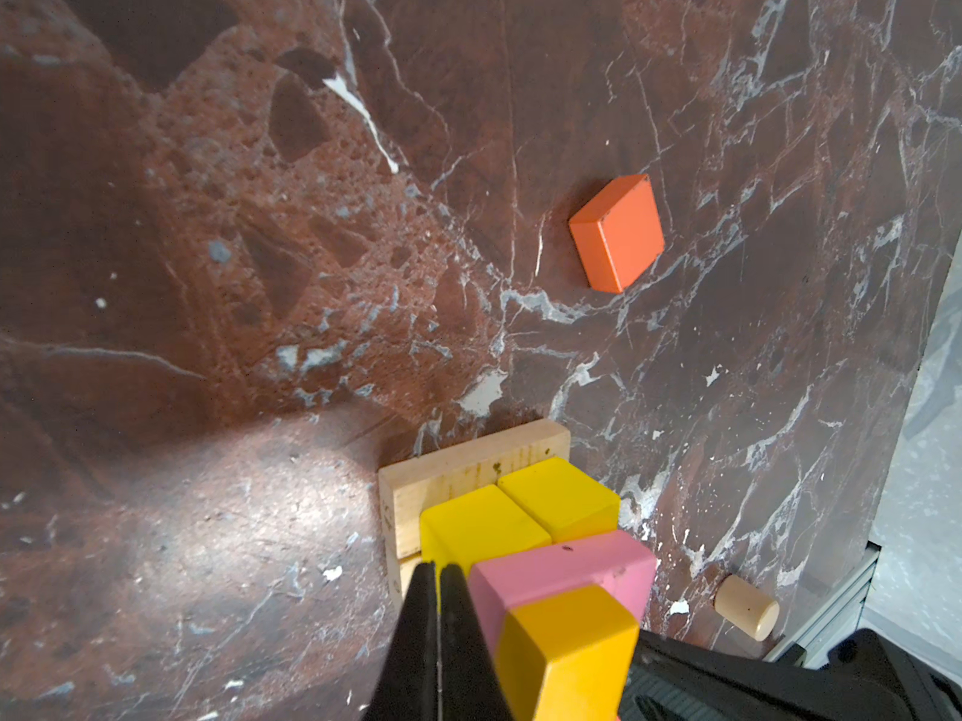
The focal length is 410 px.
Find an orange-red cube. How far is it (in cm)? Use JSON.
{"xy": [618, 233], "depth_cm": 14.8}
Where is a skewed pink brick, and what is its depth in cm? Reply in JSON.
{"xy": [610, 561], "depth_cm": 11.2}
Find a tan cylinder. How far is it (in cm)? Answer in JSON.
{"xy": [743, 604], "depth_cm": 29.1}
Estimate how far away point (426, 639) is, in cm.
7.1
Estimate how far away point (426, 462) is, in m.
0.141
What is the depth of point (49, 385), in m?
0.092
